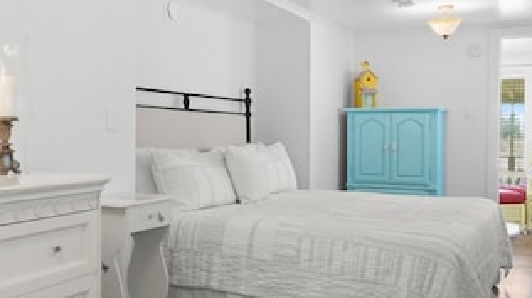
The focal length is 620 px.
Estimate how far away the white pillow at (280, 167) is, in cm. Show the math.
Edges: (276, 142), (285, 192)
Actual size ~ 38.6 cm
Size in the image = sqrt((285 - 276)**2 + (192 - 142)**2) = 51 px
Depth = focal length * actual size / size in the image = 620 * 38.6 / 51 = 469.3 cm
